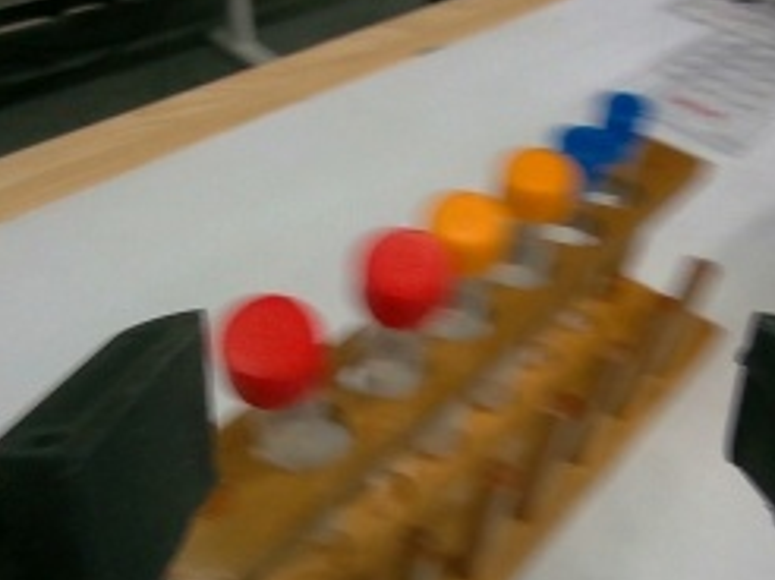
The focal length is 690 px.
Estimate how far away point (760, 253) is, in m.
0.364
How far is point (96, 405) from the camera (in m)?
0.070
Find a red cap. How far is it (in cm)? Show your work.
Position in the image: (272, 329)
Edge pixels: (260, 296), (287, 403)
Size in the image = √((287 - 260)² + (403 - 296)²) = 110 px
Actual size ≈ 2.5 cm
Depth = focal length × actual size / size in the image = 690 × 2.5 / 110 = 15.7 cm
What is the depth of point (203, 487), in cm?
9.0
